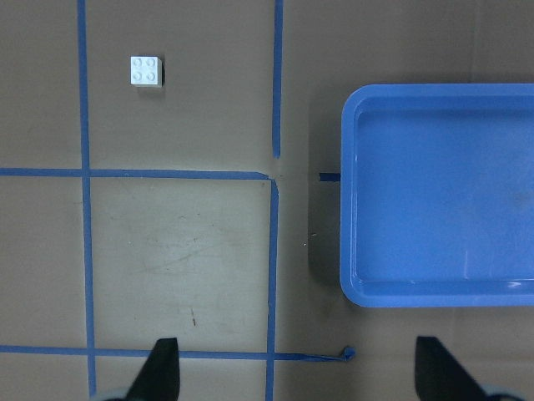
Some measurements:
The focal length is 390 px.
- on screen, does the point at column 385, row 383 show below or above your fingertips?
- Below
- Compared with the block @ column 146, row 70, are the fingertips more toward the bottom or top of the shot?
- Bottom
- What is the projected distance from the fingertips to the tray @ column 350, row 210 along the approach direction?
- 30.6 centimeters
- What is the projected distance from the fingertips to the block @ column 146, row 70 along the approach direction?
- 32.6 centimeters
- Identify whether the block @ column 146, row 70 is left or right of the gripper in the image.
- Left
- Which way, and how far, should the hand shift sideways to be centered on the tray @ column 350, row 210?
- Right 8.2 centimeters
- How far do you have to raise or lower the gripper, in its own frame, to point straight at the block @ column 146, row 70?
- Up 18.0 centimeters
